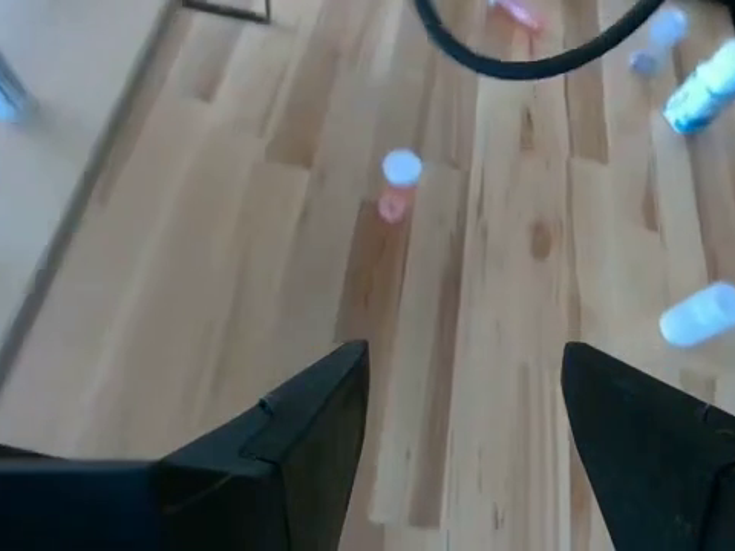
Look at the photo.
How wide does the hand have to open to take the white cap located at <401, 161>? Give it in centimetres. 2.7 centimetres
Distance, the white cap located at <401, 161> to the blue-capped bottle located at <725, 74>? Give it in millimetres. 318 millimetres
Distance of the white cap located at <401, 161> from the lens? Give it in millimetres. 346 millimetres
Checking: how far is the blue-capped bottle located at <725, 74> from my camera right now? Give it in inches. 17.4 inches
